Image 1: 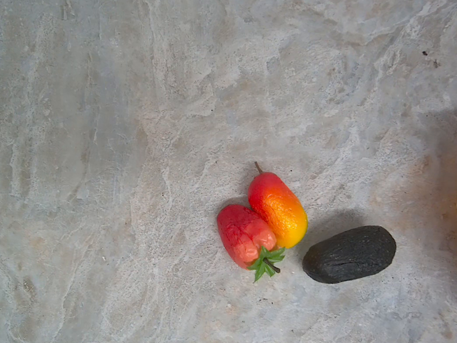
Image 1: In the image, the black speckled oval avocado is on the right.
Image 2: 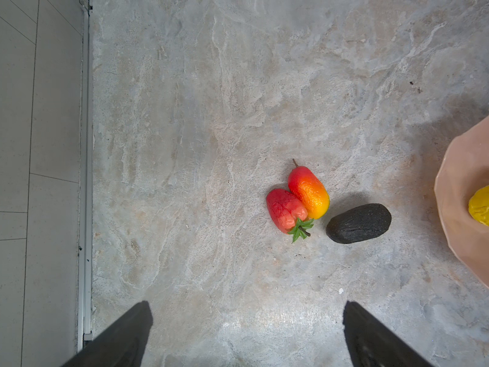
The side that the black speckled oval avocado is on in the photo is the right.
